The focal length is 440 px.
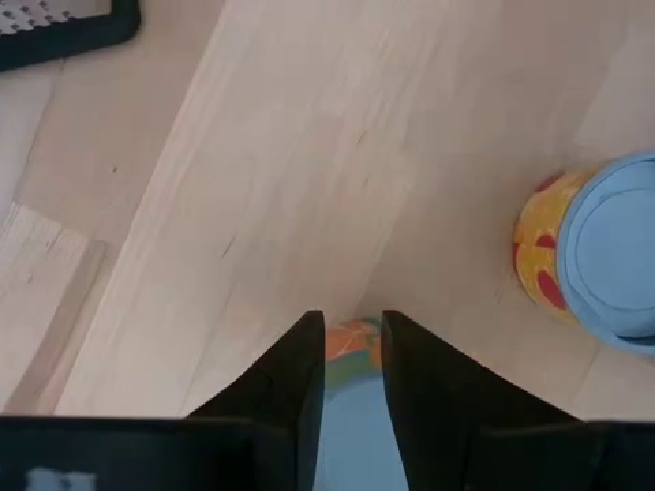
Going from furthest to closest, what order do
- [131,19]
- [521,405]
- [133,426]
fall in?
[131,19], [521,405], [133,426]

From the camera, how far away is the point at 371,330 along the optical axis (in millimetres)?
157

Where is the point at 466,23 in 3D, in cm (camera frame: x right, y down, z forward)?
(5.1, -8.2, 16.6)

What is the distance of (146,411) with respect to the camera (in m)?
0.175

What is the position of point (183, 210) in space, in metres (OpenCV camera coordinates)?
(-0.056, -0.013, 0.169)

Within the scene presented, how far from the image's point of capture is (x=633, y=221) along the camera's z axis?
0.148m

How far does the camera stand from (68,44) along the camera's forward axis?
158mm

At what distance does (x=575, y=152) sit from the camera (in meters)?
0.171

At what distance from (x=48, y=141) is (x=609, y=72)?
0.705 feet

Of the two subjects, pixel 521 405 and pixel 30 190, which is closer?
pixel 521 405

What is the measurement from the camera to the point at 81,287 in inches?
6.73

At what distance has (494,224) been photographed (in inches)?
6.79

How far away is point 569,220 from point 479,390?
99 mm

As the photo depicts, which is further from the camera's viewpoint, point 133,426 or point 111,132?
point 111,132

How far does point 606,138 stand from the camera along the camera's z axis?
0.171 m

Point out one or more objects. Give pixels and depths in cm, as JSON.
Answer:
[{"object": "orange-and-blue can", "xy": [350, 336], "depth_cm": 15.2}]

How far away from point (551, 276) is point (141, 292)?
150 mm

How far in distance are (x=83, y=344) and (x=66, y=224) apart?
0.049m
